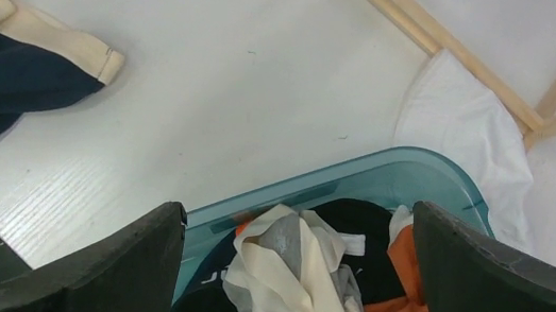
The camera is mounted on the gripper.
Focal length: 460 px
If the left and right halves of the photo were swapped, would the part of the teal bin near <405, 175> end up in the left half? Answer: yes
Is it false that the teal bin near <405, 175> sits right of the photo's centre? Answer: no
